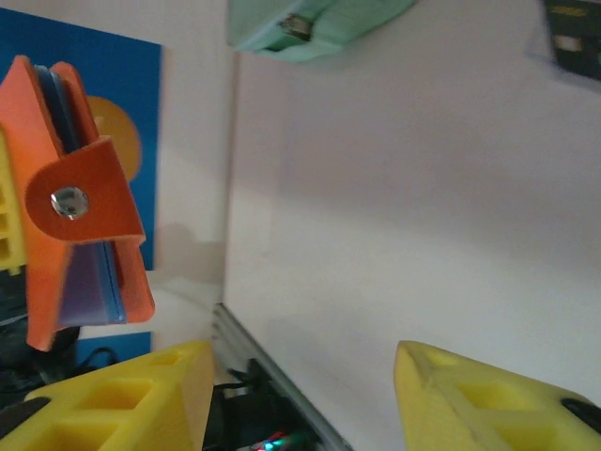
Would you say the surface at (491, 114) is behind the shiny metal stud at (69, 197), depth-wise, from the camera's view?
yes
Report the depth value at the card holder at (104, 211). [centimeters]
12.2 centimetres
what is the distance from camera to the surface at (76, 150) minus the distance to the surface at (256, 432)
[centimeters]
-33.1 centimetres
